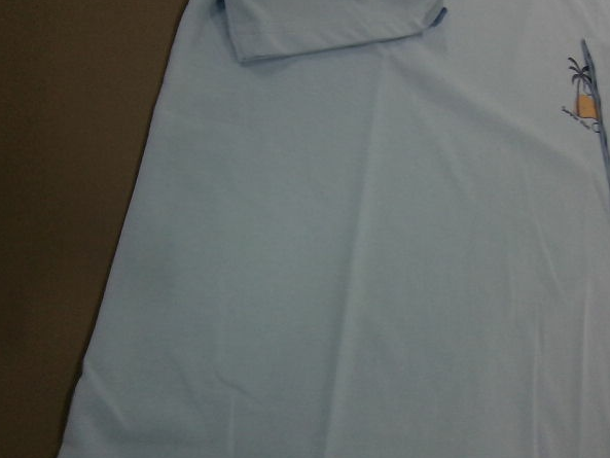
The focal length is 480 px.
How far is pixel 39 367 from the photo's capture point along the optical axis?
0.219 meters

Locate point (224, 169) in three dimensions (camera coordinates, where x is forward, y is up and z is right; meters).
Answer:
(0.274, 0.034, -0.046)

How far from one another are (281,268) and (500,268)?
183mm

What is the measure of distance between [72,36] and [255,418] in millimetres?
224

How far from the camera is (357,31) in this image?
13.10 inches

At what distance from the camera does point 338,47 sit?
1.069ft

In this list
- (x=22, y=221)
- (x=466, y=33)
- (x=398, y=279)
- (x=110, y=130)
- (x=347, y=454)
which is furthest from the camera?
(x=466, y=33)

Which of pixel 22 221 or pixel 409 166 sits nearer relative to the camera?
pixel 22 221

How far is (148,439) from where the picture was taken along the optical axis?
0.771ft

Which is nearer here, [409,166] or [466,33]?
[409,166]

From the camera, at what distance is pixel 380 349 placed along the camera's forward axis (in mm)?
304

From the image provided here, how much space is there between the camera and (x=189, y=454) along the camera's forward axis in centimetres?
24.3

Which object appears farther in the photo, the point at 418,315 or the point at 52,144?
the point at 418,315

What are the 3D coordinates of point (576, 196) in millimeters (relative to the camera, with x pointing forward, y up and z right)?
(423, 29, 240)

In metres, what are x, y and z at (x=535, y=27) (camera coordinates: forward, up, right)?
(0.433, 0.183, 0.209)

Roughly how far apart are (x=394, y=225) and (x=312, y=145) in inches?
3.09

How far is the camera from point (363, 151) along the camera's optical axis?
1.054 feet

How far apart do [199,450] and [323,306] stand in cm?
10.4

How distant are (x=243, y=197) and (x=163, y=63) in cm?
8.7

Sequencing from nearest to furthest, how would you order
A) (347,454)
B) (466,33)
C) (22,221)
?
(22,221), (347,454), (466,33)

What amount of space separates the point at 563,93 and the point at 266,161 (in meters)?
0.312

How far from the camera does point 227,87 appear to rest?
283 mm

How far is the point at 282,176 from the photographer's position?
0.952 ft
